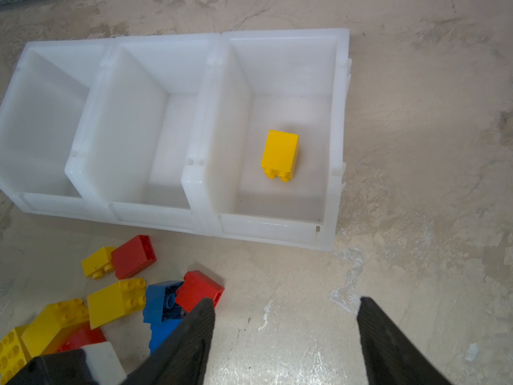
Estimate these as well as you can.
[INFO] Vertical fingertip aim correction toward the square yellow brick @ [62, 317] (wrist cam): down
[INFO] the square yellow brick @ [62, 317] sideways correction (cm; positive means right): -23.2
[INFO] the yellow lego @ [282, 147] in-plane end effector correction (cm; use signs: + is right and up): [-0.1, +2.3]
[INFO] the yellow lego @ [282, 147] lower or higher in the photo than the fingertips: higher
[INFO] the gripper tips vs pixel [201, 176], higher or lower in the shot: lower
